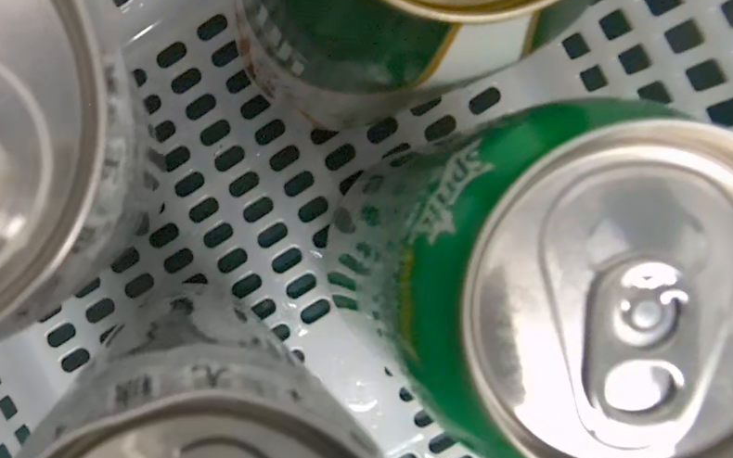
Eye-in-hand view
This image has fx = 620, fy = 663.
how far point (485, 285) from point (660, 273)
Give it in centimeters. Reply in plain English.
They're about 2.3 cm apart.
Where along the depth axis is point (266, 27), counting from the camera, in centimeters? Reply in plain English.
Looks like 13.2 cm.
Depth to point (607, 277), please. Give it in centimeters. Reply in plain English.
It's roughly 10.7 cm from the lens.
